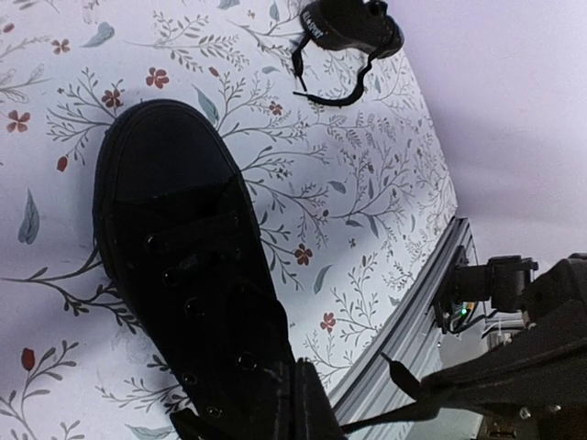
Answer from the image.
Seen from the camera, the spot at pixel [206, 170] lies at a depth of 0.145 meters.
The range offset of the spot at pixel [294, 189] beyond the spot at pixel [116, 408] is 0.124 meters.
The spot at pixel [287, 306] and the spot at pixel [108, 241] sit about 0.140 meters from each other.
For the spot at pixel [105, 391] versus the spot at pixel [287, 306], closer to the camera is the spot at pixel [105, 391].
